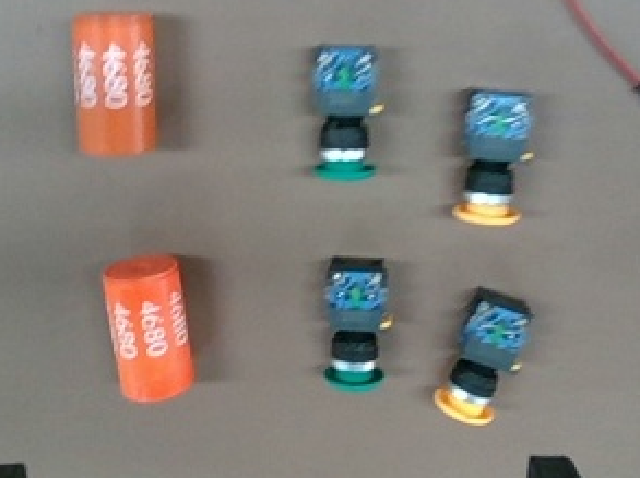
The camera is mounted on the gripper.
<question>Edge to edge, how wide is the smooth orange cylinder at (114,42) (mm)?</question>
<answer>The smooth orange cylinder at (114,42): about 44 millimeters.</answer>
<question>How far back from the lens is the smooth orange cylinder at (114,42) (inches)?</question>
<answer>Roughly 18.6 inches.</answer>
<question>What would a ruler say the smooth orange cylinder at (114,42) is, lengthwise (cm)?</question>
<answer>About 7.9 centimeters.</answer>
